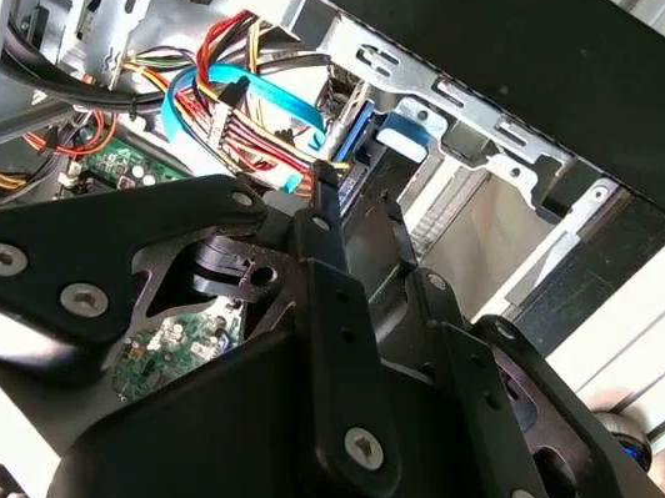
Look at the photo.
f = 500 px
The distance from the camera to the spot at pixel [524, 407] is 4.4 in.
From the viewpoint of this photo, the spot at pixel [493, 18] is 5.0 in away.
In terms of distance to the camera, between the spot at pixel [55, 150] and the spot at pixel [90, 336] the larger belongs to the spot at pixel [55, 150].
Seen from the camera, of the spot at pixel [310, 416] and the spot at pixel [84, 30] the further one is the spot at pixel [84, 30].
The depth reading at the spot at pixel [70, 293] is 2.7 in.
